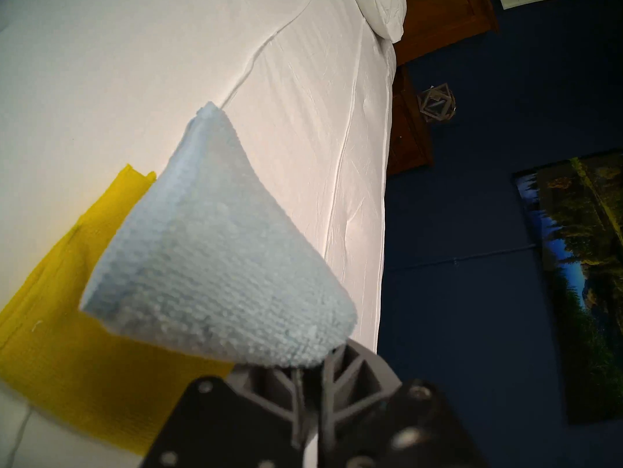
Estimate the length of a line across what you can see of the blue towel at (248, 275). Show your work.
Physical size ≈ 8.2 cm
Edge pixels: (138, 202), (347, 341)
Apparent size = √((347 − 138)² + (341 − 202)²) = 251 px
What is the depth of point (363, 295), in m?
0.486
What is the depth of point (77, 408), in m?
0.110
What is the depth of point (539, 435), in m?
0.722
